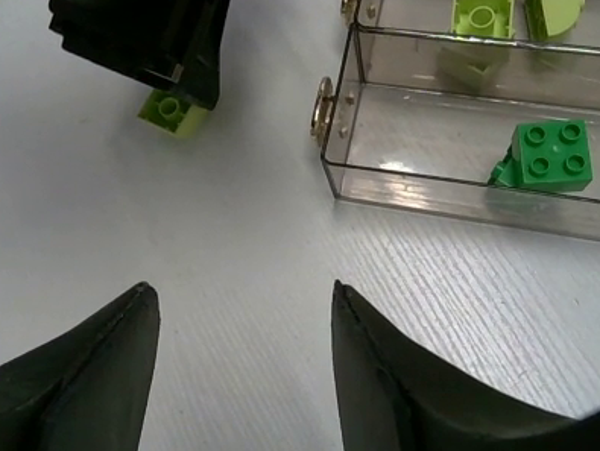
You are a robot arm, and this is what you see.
Seen from the camera, which is farther off, the spot at pixel (354, 211) or the trays at pixel (421, 186)? Tell me briefly.
The spot at pixel (354, 211), it's more distant.
How do the spot at pixel (356, 181) and the spot at pixel (432, 359) compare, which is closer to the camera? Tell me briefly.
the spot at pixel (432, 359)
Guess how far the spot at pixel (221, 12) is from the lens. I need it in inches. Tell me briefly.
About 13 inches.
Range to the spot at pixel (161, 310)? I need it in inches. Tell me briefly.
Close to 14 inches.
Distance of the trays at pixel (421, 186) relative to the spot at pixel (161, 310)? I need it in inches. Tell me briefly.
My estimate is 7 inches.
